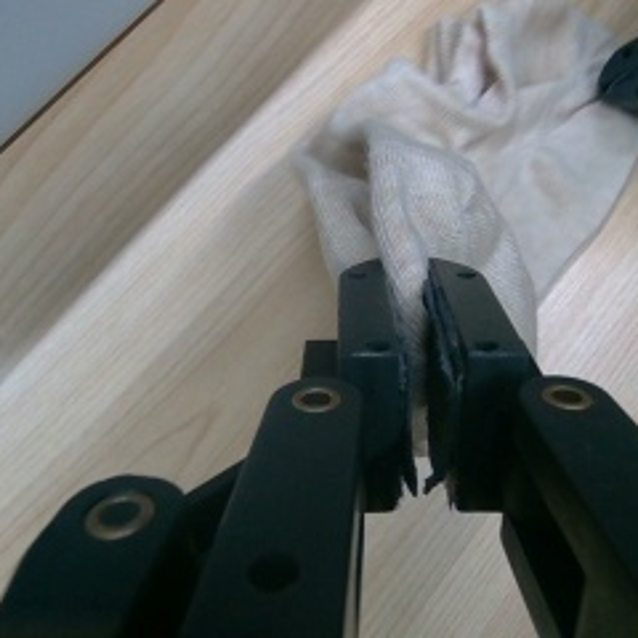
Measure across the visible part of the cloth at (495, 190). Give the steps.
Real size ≈ 8.2 cm
Edges: (401, 63), (556, 272)
Size in pixels = sqrt((556 - 401)^2 + (272 - 63)^2) = 260 px
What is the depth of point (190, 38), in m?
0.178
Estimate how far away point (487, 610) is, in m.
0.173
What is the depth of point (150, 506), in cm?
5.9
